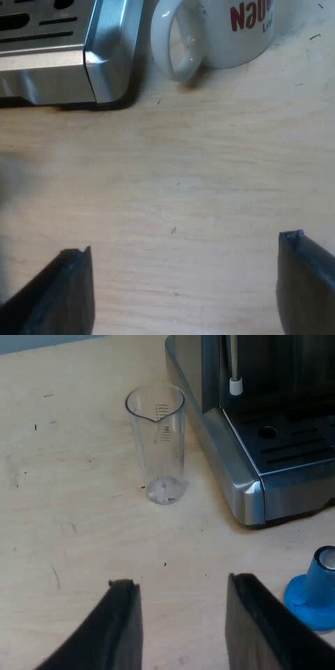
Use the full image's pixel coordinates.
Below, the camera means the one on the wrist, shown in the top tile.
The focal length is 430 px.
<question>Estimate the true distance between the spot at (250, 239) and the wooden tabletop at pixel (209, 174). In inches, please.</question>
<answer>about 2.3 in</answer>
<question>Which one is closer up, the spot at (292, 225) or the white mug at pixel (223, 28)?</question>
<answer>the spot at (292, 225)</answer>
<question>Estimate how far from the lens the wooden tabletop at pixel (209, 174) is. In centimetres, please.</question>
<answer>about 31.9 cm</answer>
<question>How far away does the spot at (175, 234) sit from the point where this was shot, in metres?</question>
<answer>about 0.300 m</answer>
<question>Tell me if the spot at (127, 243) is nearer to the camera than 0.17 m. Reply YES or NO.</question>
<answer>NO</answer>
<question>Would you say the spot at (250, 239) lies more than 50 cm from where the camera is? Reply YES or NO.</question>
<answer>NO</answer>
